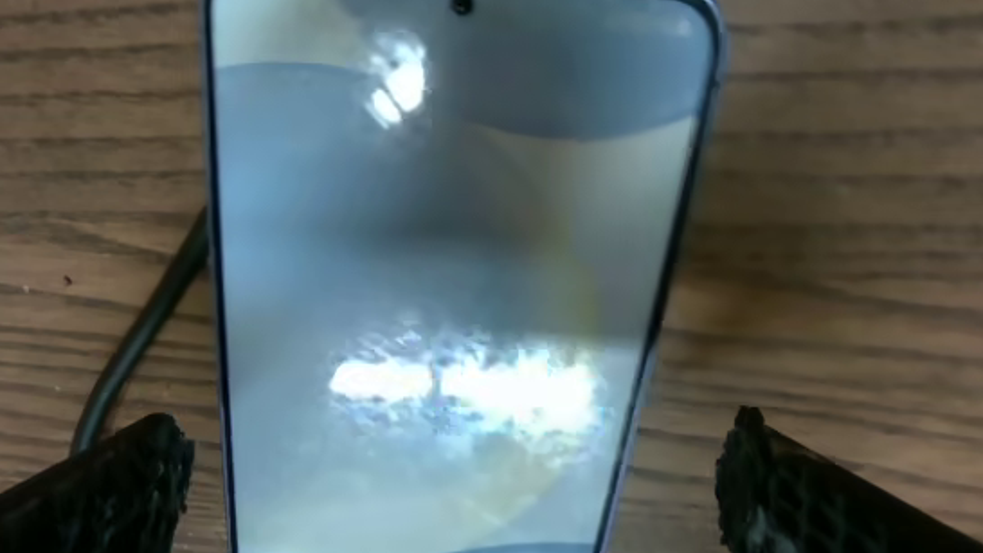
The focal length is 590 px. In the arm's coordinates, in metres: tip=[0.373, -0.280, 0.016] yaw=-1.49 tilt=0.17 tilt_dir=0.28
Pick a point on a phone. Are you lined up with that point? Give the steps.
Phone: pixel (458, 105)
Going straight down, the gripper lands at: (459, 417)
Offset right in the picture ≈ -0.001 m
Offset up in the picture ≈ 0.054 m
Picture right, in the arm's axes = (cos(yaw), sin(yaw)) = (cos(-1.49), sin(-1.49)) = (0.081, -0.997)
Picture up, in the arm's axes = (-sin(yaw), cos(yaw)) = (0.997, 0.081)
Move = offset right × picture right + offset up × picture up = -0.001 × (0.081, -0.997) + 0.054 × (0.997, 0.081) = (0.054, 0.005) m
Target = tip + move = (0.373, -0.280) + (0.054, 0.005) = (0.427, -0.275) m
Distance to move = √(0.054² + 0.005²) = 0.054 m
Lined up (within 0.02 m)? 0.054 ≥ 0.02, so no
